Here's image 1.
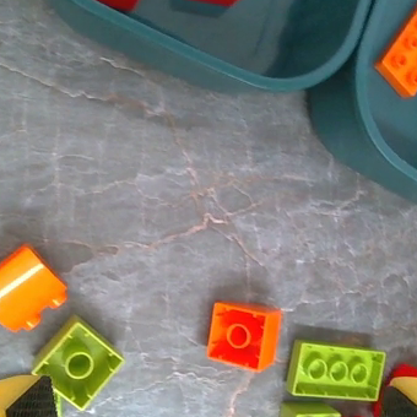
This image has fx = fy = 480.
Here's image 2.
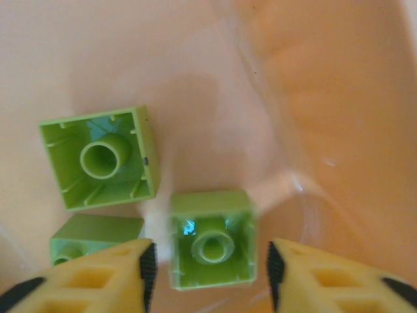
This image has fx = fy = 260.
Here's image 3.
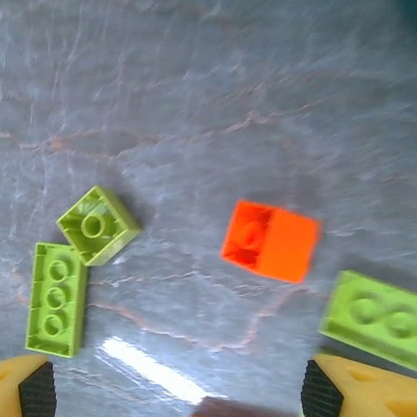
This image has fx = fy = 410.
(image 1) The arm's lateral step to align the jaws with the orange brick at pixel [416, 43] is 127 millimeters to the right.
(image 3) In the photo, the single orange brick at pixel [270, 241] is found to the right of the gripper.
